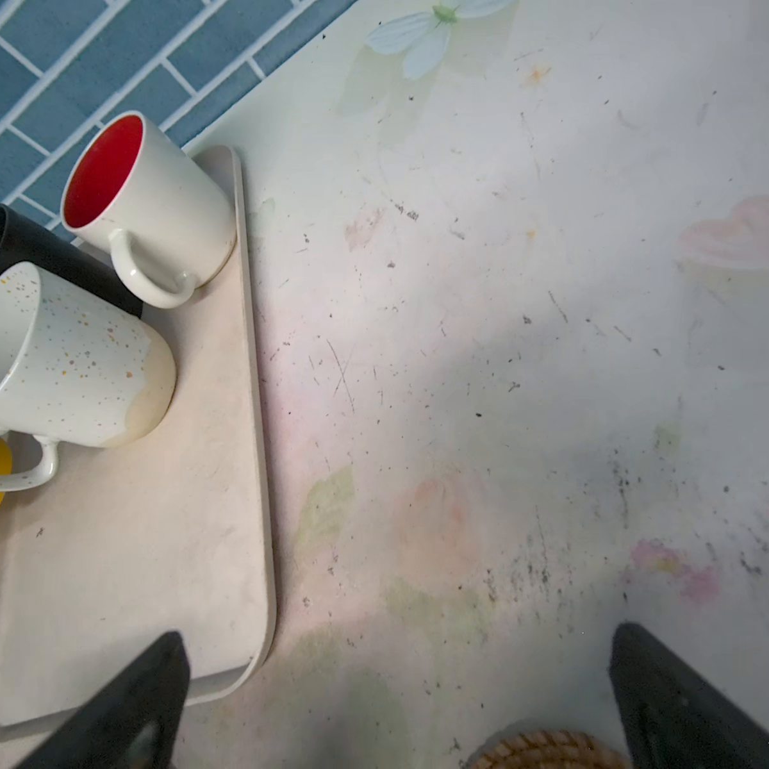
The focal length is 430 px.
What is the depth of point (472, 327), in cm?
22.3
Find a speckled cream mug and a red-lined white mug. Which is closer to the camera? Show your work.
Speckled cream mug: at (61, 370), depth ≈ 23.9 cm
Red-lined white mug: at (147, 206), depth ≈ 26.9 cm
Comparison: 23.9 < 26.9
Closer: speckled cream mug
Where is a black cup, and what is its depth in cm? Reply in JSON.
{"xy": [6, 238], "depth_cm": 28.0}
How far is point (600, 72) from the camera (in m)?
0.235
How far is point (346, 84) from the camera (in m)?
0.333
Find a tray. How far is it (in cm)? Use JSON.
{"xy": [129, 551], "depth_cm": 28.4}
